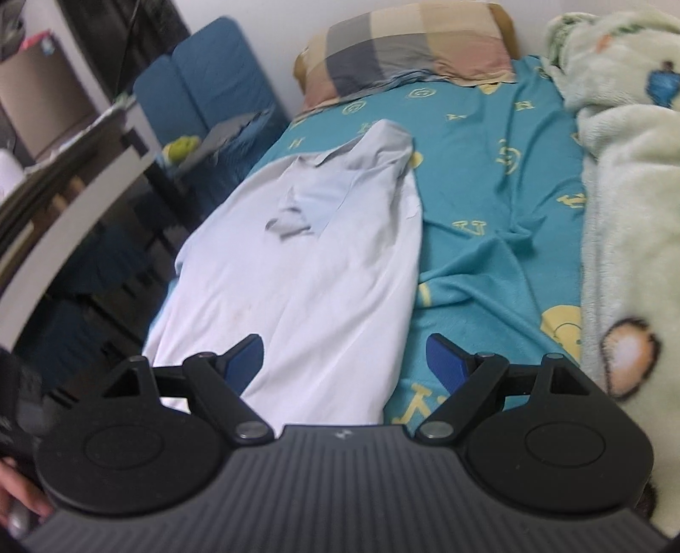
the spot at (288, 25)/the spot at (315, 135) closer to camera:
The spot at (315, 135)
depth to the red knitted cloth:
Not in this picture
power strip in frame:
False
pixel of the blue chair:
(204, 72)
